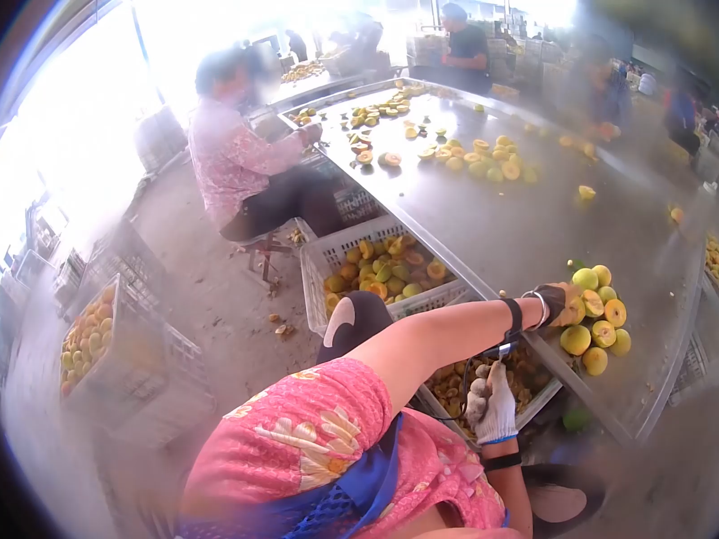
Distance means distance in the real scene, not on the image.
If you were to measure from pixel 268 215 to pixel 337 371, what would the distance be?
853 mm

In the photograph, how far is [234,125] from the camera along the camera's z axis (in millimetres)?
735

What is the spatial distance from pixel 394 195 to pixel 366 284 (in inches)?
11.23

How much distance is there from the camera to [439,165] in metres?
0.88

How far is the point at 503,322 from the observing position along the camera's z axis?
362 mm

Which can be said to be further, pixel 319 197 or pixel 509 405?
pixel 319 197

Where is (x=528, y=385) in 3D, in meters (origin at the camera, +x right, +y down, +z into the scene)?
(0.478, 0.340, 0.631)

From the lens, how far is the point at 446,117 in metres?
1.21

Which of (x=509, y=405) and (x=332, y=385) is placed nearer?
(x=332, y=385)

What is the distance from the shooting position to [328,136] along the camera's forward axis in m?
1.21

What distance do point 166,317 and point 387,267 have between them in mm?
1183

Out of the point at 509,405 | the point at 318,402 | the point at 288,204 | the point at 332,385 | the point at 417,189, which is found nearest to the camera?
the point at 318,402

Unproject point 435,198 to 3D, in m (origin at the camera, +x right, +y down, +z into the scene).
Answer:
(0.222, -0.213, 0.780)

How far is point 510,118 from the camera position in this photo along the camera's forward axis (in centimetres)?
117.9

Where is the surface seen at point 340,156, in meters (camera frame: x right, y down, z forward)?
(-0.089, -0.476, 1.097)

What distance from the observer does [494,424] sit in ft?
1.13

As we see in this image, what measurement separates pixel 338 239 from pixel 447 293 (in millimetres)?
433

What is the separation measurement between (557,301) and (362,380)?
1.195ft

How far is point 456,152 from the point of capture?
0.89 m

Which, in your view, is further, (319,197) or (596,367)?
(319,197)

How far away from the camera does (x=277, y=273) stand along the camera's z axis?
4.004ft

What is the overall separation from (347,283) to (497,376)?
2.220ft

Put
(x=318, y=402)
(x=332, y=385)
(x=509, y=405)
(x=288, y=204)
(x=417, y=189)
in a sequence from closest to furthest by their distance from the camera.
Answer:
1. (x=318, y=402)
2. (x=332, y=385)
3. (x=509, y=405)
4. (x=417, y=189)
5. (x=288, y=204)
